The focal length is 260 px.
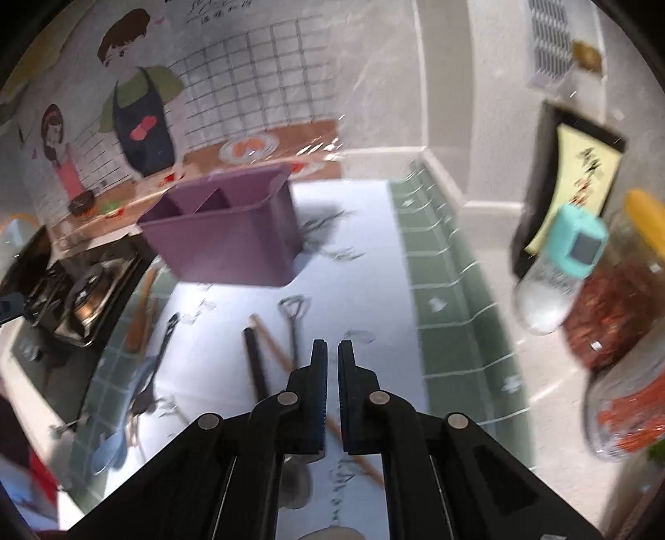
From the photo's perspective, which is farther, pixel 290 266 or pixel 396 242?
pixel 396 242

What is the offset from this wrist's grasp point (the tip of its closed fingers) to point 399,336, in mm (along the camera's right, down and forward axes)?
(58, 11, 86)

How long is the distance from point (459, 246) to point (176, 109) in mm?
523

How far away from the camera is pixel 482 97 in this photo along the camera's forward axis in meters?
0.16

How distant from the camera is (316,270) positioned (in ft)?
0.94

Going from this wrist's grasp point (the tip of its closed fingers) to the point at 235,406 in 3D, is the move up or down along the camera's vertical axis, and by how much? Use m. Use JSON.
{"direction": "down", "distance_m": 0.069}

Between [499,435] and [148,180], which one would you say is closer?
[499,435]

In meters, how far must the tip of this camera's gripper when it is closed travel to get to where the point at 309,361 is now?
0.09

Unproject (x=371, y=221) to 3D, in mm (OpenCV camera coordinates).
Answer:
(54, -83, 338)

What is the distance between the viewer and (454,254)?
25.2cm

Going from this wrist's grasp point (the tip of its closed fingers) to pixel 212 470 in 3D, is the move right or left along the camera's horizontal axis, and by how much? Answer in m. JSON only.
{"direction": "left", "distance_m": 0.034}

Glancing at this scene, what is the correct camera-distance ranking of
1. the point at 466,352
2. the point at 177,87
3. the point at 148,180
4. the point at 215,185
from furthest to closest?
the point at 148,180 → the point at 177,87 → the point at 215,185 → the point at 466,352

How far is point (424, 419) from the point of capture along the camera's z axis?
71 mm

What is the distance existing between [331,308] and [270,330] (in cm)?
6.2

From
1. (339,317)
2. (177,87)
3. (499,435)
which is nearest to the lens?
(499,435)

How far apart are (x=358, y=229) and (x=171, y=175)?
429 mm

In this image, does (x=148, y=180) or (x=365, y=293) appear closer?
(x=365, y=293)

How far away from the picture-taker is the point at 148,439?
162 mm

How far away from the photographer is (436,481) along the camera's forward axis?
0.141 ft

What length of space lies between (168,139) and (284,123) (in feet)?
0.81

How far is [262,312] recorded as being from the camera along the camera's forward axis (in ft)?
0.84

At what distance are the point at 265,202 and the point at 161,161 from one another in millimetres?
418

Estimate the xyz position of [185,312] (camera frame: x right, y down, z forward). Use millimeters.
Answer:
(-176, 36, 271)

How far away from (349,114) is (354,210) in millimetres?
171

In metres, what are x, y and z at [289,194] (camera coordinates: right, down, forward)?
(-0.044, -0.092, 0.254)

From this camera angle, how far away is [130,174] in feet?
1.40

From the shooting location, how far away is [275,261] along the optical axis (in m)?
0.25
